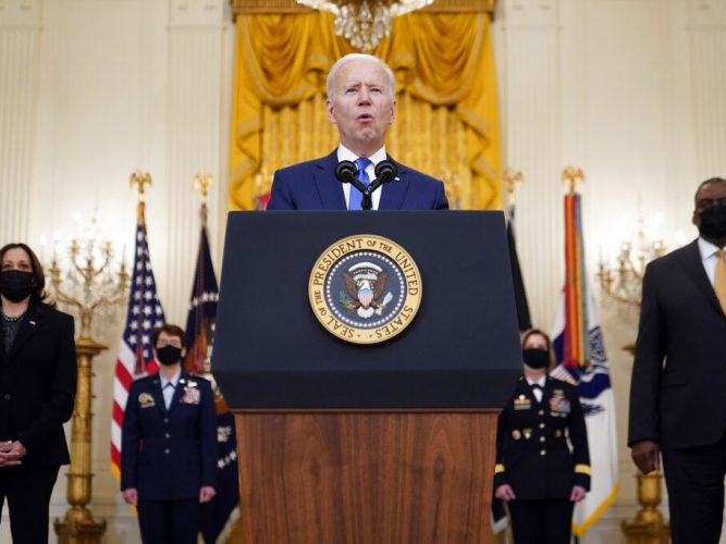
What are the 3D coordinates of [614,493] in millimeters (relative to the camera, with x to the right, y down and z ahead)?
(1918, 1689, 8392)

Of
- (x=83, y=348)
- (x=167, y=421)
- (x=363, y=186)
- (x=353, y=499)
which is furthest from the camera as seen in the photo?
(x=83, y=348)

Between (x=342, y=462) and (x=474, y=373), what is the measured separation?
32 centimetres

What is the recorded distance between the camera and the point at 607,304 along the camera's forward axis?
9.42 meters

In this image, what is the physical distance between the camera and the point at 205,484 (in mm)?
6836

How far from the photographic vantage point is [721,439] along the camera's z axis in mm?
4010

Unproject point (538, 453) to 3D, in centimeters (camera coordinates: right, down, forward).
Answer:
(109, 113, 684)

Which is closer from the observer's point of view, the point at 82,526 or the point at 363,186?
the point at 363,186

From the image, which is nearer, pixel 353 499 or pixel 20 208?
pixel 353 499

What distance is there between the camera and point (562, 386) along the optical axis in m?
7.05

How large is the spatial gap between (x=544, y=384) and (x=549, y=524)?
885 millimetres

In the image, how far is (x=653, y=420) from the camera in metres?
4.19

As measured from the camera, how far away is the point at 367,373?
2211mm

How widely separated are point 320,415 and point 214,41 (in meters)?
8.24

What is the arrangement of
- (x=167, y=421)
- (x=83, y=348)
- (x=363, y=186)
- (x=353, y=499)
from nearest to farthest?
(x=353, y=499) < (x=363, y=186) < (x=167, y=421) < (x=83, y=348)

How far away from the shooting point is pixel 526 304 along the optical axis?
29.1 ft

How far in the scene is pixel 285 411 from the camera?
222 cm

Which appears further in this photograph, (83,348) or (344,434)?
(83,348)

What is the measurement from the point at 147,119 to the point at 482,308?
8081 mm

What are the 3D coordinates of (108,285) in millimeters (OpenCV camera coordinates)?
(-2174, 116, 9423)

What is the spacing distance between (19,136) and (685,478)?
7.44 meters

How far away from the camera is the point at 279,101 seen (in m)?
9.83

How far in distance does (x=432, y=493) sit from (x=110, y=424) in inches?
299
